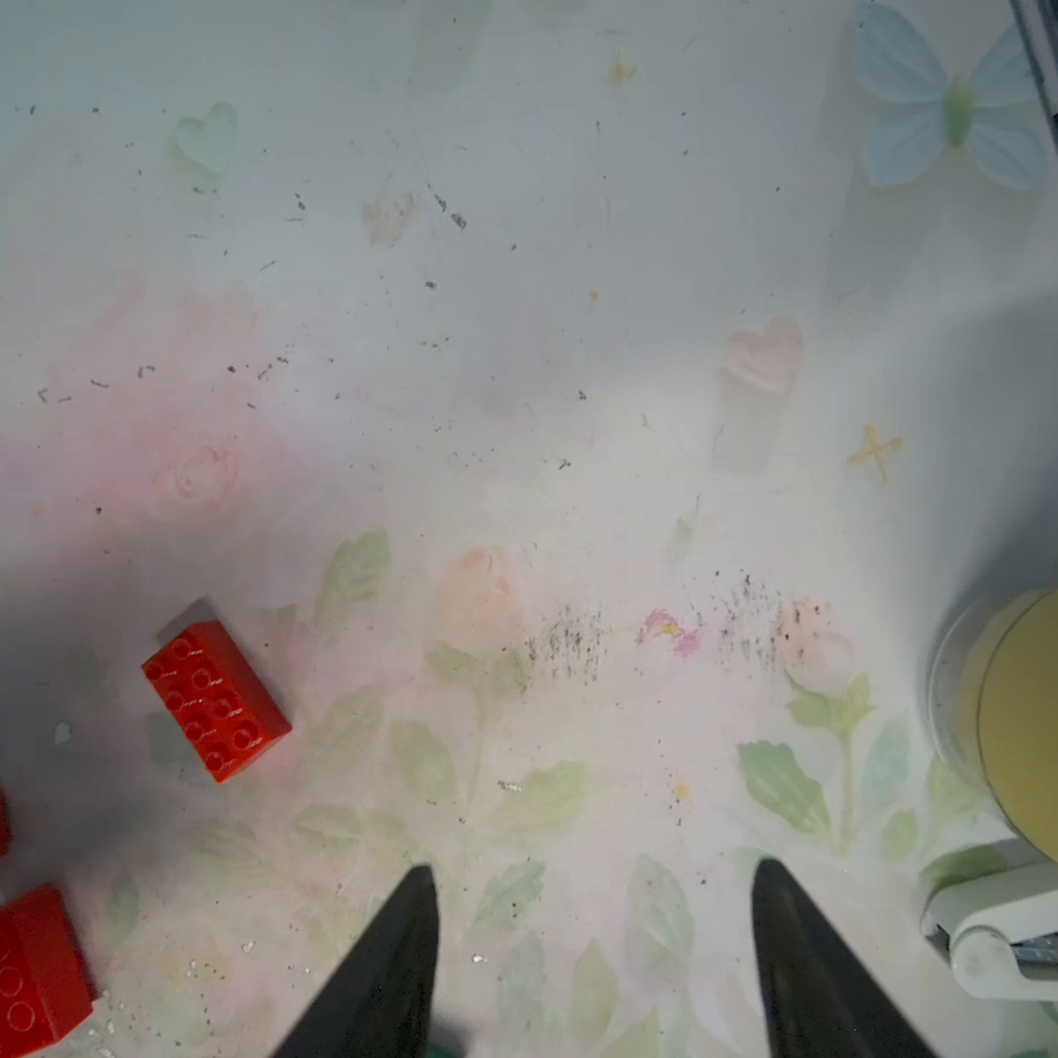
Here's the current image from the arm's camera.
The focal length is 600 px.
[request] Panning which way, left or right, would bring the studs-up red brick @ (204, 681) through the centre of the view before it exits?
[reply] left
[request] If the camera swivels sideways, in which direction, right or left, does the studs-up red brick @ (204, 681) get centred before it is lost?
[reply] left
